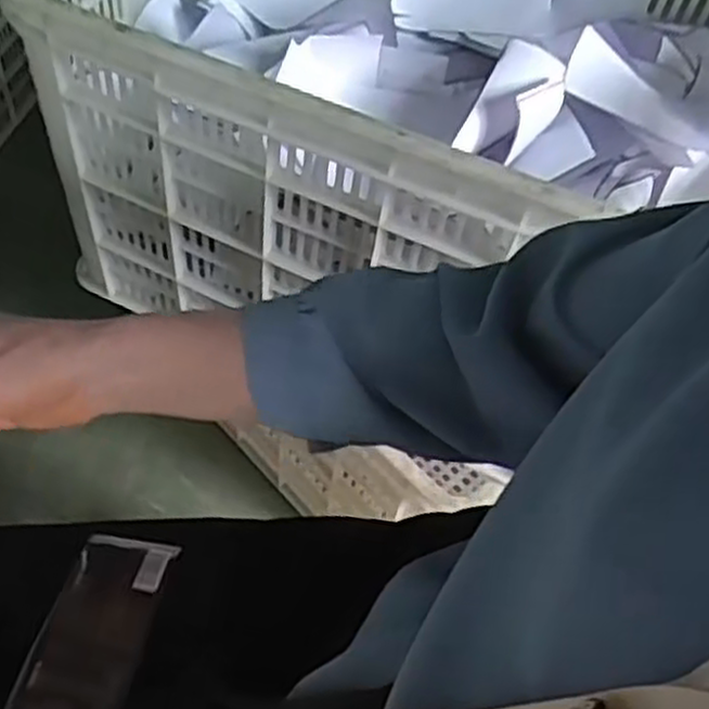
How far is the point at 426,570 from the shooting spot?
44.6cm

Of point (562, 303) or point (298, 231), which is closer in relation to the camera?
point (562, 303)

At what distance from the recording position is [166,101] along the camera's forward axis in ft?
2.113

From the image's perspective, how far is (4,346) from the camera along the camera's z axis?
411 mm

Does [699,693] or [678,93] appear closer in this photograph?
[699,693]

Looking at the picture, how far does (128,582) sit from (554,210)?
0.364 meters

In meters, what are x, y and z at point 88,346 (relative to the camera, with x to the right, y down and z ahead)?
(-0.140, -0.004, 0.426)

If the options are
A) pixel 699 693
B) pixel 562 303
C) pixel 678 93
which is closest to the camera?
pixel 699 693

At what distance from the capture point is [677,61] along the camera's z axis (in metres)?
0.831

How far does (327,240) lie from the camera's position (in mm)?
692

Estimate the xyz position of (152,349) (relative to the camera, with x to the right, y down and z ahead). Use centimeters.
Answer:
(-10.9, -0.2, 44.0)

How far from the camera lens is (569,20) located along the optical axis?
0.875 metres

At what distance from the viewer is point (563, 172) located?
0.732 m

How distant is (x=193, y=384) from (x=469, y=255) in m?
0.268

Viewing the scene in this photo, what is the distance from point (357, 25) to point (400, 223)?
0.240 m

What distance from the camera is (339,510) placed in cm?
112.0

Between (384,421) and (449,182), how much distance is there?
197 millimetres

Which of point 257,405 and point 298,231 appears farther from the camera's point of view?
point 298,231

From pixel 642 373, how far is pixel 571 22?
652 millimetres

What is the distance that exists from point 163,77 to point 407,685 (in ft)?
1.517

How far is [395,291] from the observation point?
475mm

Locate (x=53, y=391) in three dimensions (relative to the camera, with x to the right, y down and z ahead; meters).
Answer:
(-0.159, 0.020, 0.426)

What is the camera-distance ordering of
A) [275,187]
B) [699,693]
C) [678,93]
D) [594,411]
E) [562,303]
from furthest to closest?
[678,93], [275,187], [562,303], [594,411], [699,693]
